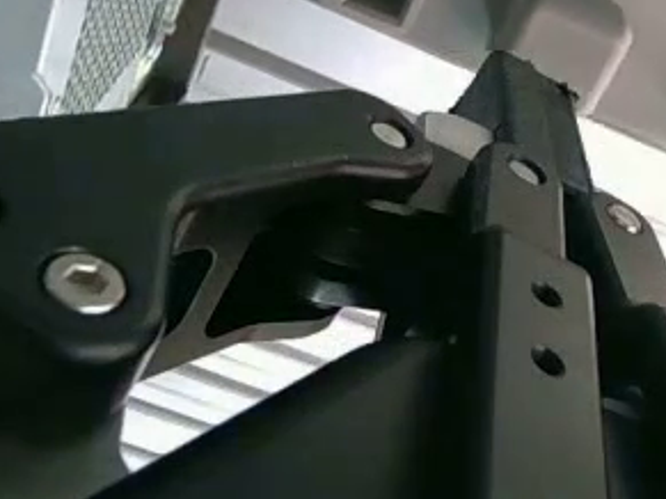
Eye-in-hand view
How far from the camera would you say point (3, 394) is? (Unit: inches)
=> 3.0 in
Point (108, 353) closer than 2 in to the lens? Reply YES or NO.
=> NO
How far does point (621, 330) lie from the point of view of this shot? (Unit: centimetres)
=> 10.8 cm
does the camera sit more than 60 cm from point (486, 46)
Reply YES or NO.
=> NO
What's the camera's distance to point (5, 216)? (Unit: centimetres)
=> 8.1 cm
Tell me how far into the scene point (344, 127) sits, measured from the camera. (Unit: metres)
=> 0.113 m
